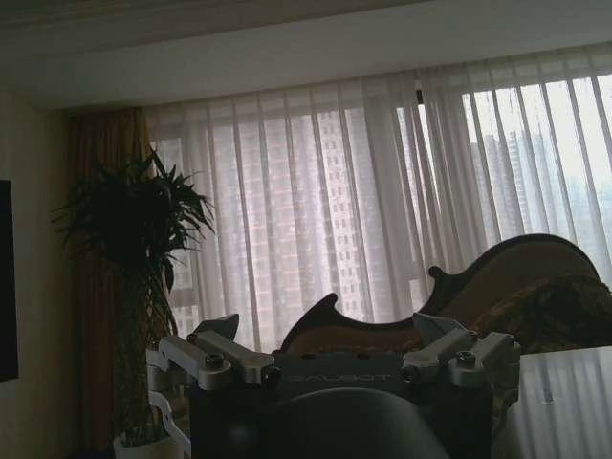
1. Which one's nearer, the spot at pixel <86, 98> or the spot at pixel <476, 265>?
the spot at pixel <476, 265>
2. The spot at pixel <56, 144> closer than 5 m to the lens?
yes
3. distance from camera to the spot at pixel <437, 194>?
2.60 m
